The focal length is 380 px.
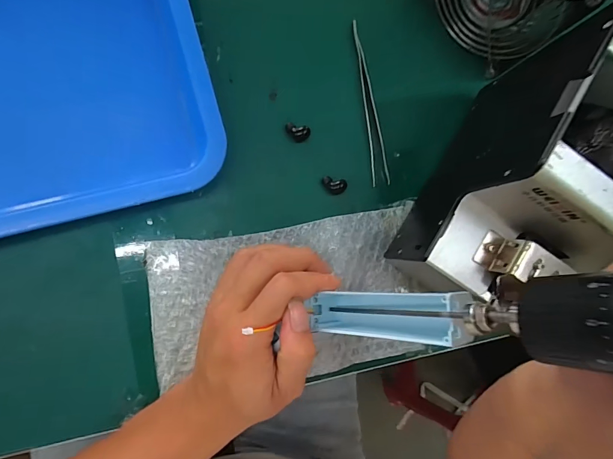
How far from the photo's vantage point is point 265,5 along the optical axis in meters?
0.32

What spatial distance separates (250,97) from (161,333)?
0.665 feet

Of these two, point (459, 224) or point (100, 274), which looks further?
point (100, 274)

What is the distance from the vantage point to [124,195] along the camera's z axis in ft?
0.86

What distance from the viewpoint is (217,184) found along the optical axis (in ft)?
1.00

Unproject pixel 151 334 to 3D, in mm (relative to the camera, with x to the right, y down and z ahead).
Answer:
(-120, 81, 291)

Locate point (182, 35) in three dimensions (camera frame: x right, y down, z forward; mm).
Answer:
(-90, -142, 277)

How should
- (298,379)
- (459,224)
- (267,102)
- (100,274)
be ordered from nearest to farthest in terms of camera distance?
(298,379), (459,224), (100,274), (267,102)

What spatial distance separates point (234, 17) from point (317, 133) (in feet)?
0.39

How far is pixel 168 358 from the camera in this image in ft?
0.95

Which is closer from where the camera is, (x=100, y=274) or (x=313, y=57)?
(x=100, y=274)

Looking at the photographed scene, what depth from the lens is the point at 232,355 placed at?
0.721 ft

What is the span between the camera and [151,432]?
0.816ft

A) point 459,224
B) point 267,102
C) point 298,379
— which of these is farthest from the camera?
point 267,102

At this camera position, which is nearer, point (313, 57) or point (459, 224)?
point (459, 224)

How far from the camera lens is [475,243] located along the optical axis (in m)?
0.26

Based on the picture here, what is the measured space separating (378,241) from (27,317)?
27.3 cm

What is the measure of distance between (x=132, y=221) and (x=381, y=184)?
0.21 metres

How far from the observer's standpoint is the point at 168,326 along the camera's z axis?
292mm

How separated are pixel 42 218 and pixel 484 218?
304 millimetres

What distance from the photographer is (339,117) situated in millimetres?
326

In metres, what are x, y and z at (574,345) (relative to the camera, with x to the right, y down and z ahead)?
(0.090, 0.039, 0.127)

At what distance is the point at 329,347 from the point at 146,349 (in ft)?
0.47
